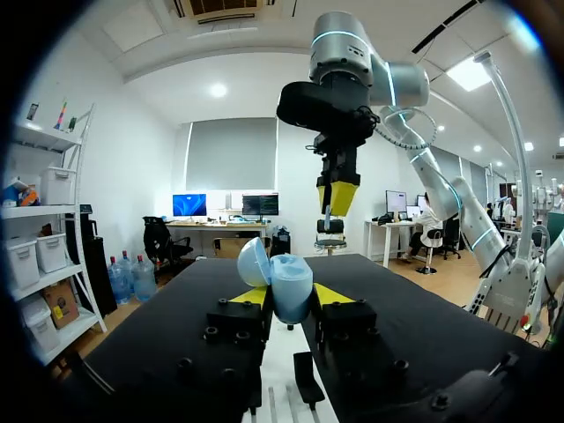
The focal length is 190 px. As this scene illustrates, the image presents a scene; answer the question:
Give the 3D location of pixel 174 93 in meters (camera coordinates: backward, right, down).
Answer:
(-1.690, -1.541, -1.598)

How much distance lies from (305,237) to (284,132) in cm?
174.5

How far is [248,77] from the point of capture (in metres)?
1.680

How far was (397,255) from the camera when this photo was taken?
296.7 cm

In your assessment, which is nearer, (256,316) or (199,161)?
(256,316)

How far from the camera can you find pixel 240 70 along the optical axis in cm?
154.2

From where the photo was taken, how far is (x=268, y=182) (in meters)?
2.866

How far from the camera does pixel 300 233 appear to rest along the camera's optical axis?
9.431ft

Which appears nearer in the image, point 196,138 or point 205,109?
point 205,109

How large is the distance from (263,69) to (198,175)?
1946mm

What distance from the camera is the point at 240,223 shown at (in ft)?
7.404

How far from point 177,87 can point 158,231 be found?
1790 mm

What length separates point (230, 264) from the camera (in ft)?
2.070

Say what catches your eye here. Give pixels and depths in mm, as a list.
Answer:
- case (290, 289): 100 mm

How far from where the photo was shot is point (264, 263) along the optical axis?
11.2 cm

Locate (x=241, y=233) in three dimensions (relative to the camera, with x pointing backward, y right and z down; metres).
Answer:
(-2.446, -0.677, 0.255)

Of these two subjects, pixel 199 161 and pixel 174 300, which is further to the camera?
pixel 199 161

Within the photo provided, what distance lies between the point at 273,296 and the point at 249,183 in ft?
9.370
